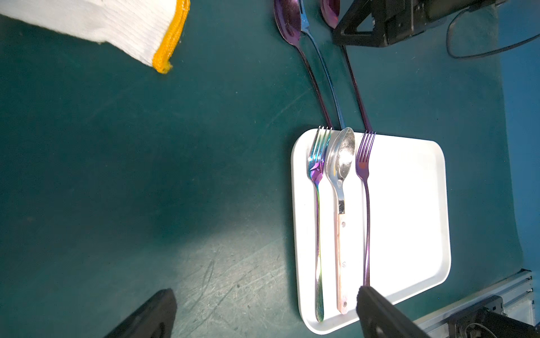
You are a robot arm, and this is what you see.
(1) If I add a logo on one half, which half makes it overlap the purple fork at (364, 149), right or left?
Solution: Right
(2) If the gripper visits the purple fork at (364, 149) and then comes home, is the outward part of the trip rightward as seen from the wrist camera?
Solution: Yes
